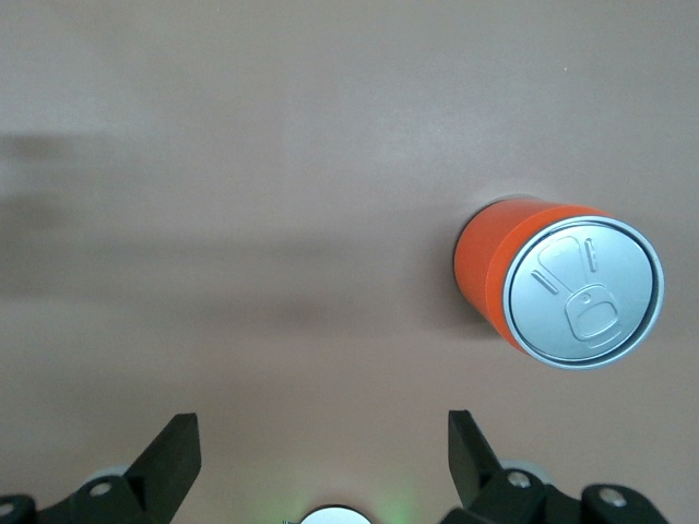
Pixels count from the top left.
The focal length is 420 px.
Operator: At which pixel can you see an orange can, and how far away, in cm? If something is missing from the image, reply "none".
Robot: (546, 288), 43.6 cm
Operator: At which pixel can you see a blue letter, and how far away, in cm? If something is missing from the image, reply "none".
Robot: none
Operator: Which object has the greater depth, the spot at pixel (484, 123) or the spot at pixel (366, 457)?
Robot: The spot at pixel (366, 457) is the more distant one.
